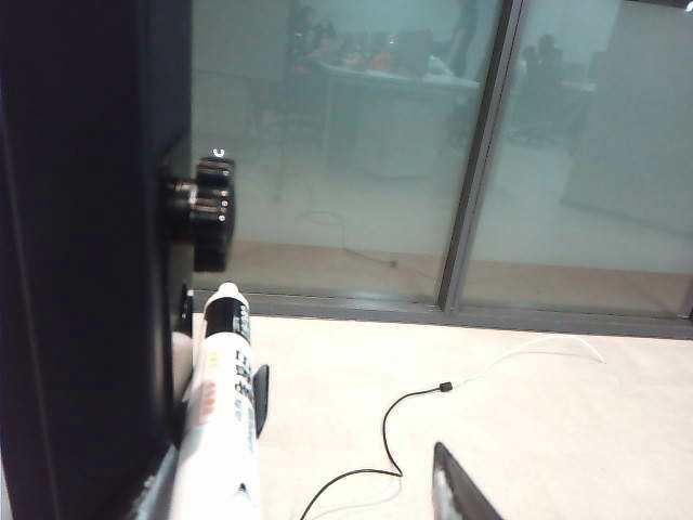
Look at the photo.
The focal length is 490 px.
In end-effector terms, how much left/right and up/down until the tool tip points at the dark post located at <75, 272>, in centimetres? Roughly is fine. 4 centimeters left and 4 centimeters up
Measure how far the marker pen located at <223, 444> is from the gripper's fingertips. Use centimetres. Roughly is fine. About 2 centimeters
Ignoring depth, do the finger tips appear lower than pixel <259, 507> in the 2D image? No
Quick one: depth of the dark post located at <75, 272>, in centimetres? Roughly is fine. About 8 centimeters
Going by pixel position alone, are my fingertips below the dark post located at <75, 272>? Yes
